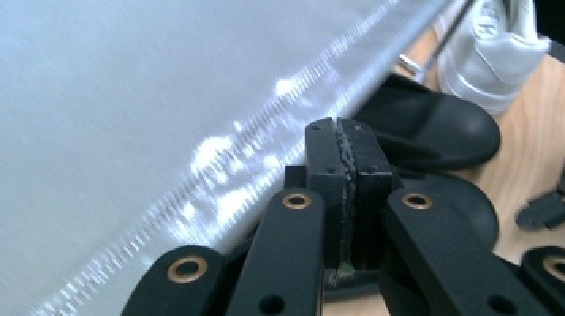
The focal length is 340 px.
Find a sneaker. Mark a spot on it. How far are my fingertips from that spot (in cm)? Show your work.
Where the fingertips would meet: pixel (331, 161), depth ≈ 11.2 cm
Sneaker: pixel (494, 51), depth ≈ 33.2 cm
Ahead = object depth − fingertip depth = 33.2 − 11.2 = 22.0 cm
Right of the fingertips ≈ 18.0 cm
Down from the fingertips ≈ -9.5 cm
Straight-line distance = √(ahead² + right² + down²) = √(22.0² + 18.0² + (-9.5)²) = 30.0 cm
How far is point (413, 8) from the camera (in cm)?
17.6
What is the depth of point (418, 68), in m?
0.41
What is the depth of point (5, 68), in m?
0.14
